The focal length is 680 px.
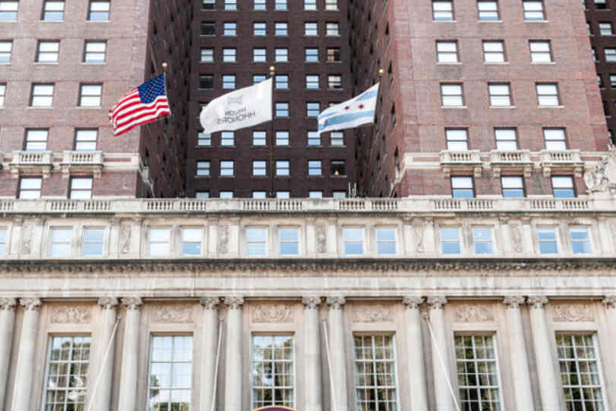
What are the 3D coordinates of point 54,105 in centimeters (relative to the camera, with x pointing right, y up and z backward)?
(-1639, 647, -4386)

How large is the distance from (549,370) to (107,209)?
26426mm

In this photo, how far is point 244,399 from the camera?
118ft

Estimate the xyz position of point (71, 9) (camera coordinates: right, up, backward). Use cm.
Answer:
(-1620, 1336, -4682)

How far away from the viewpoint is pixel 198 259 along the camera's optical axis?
1497 inches

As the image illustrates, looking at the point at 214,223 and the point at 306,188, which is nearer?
the point at 214,223

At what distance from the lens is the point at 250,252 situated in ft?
130

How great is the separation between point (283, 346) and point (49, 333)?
42.6 feet

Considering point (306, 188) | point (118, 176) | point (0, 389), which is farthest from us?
point (306, 188)

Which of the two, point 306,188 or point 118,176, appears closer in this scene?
point 118,176

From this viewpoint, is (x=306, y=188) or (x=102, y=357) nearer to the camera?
(x=102, y=357)

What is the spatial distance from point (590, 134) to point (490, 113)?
6.50 m

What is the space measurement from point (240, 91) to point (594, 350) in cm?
2456

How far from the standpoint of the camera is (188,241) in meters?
39.4

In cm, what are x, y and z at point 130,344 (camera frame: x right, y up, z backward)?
(-964, -751, -3629)

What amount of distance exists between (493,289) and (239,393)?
15348 millimetres

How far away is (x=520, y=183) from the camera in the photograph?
43.8 metres

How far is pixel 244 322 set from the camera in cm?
3770

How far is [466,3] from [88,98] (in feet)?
87.4

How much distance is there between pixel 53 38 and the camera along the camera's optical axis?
45.9 metres

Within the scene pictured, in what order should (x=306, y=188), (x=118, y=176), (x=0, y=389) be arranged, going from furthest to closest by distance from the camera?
(x=306, y=188)
(x=118, y=176)
(x=0, y=389)

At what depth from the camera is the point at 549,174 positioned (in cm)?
4377

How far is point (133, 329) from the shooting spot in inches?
1443
